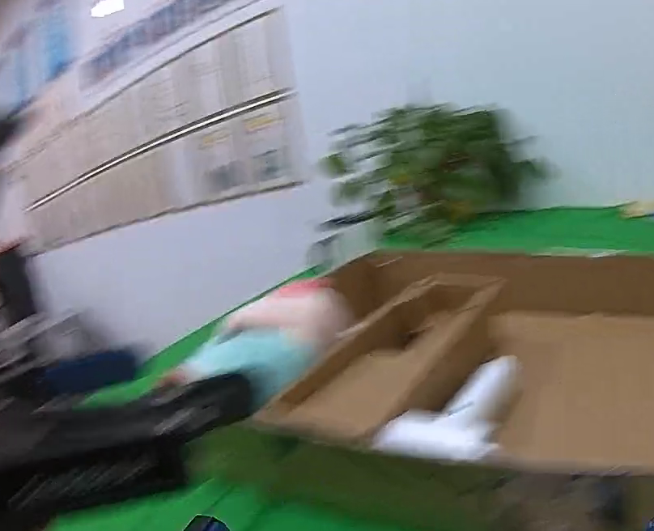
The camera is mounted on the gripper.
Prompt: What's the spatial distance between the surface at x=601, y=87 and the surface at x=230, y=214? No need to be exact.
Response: About 1.46 metres apart.

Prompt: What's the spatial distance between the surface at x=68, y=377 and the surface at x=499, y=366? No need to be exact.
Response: About 0.31 metres apart.

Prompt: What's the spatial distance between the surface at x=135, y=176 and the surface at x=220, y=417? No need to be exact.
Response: About 2.46 metres apart.

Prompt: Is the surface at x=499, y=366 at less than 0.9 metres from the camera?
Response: yes

